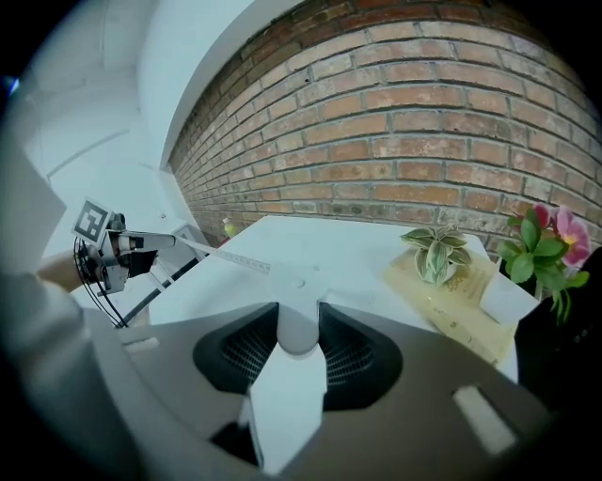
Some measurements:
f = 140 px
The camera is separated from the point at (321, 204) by 49 centimeters.
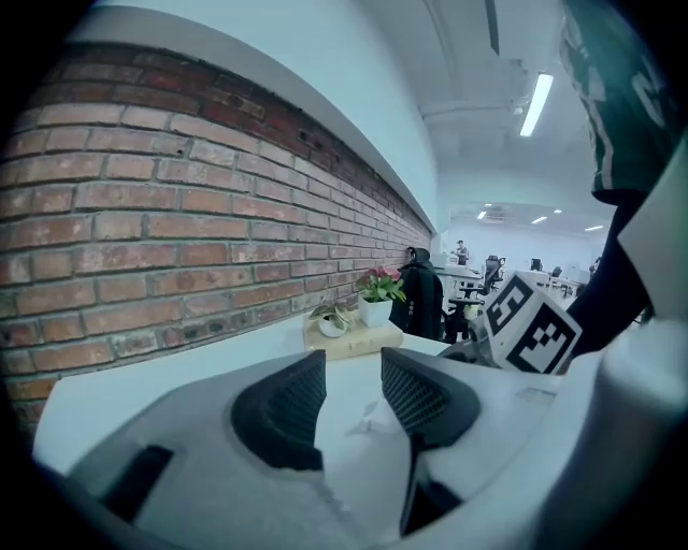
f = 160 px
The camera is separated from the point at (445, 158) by 259 centimeters.
